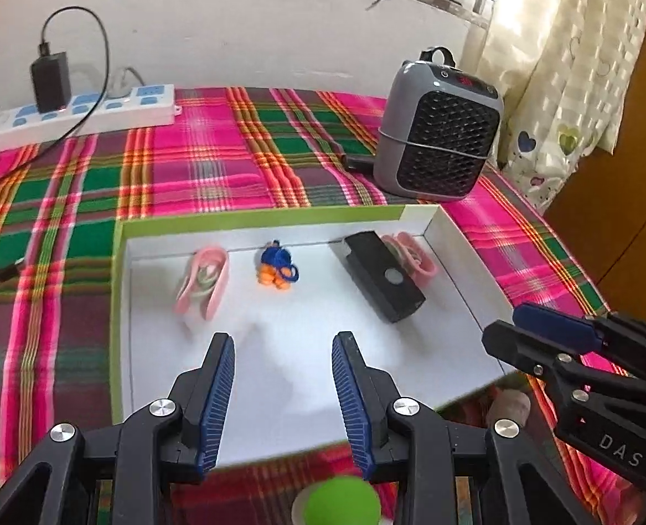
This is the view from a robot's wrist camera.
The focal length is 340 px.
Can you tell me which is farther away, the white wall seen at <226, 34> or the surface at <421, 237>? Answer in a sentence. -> That would be the white wall seen at <226, 34>.
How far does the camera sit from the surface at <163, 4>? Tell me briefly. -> Close to 35.0 cm.
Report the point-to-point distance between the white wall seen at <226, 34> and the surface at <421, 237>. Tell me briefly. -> Around 42.3 cm.
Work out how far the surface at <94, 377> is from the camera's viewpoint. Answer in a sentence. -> The surface at <94, 377> sits about 14.6 cm away.
